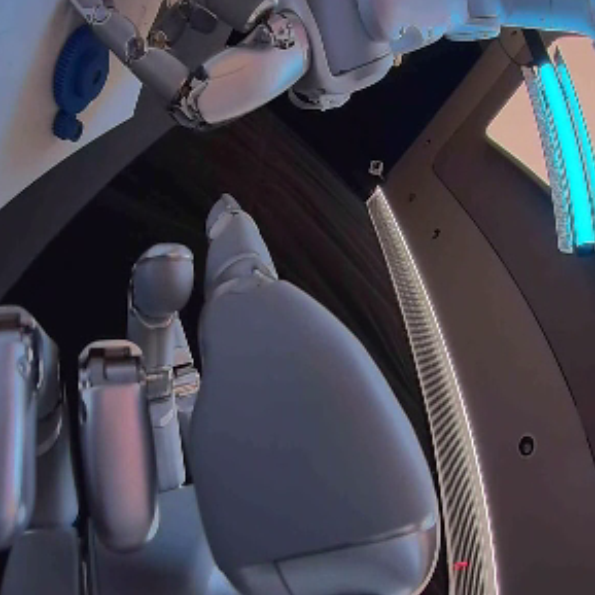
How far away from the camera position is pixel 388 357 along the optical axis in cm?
161.5

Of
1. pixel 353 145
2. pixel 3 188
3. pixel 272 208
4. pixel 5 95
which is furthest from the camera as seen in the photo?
pixel 353 145

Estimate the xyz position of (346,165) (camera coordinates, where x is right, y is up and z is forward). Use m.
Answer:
(0.562, 1.123, 2.899)

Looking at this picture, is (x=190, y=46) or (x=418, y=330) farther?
(x=418, y=330)

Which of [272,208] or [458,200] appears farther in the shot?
[458,200]

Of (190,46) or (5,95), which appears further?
(190,46)

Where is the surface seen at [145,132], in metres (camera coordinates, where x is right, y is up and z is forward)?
(-0.256, 0.242, 0.408)

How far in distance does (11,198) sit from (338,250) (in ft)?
5.776

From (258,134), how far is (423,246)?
1560 millimetres

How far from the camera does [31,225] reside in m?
0.192

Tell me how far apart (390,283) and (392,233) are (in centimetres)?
56.0

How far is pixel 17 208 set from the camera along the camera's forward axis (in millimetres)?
157

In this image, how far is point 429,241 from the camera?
2.322 meters

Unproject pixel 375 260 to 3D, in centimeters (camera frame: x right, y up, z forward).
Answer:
(67.5, 25.3, 237.4)

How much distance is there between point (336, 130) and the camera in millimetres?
2671

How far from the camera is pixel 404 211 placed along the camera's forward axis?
2694mm

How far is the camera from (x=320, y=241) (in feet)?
5.406

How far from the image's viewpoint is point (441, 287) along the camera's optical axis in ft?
6.795

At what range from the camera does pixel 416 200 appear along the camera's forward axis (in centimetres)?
259.4

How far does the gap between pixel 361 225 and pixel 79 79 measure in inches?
101.89

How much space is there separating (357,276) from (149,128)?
156.5 cm

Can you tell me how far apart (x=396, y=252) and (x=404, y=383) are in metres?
1.261

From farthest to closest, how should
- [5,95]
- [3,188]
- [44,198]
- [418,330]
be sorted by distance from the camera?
[418,330] → [44,198] → [3,188] → [5,95]
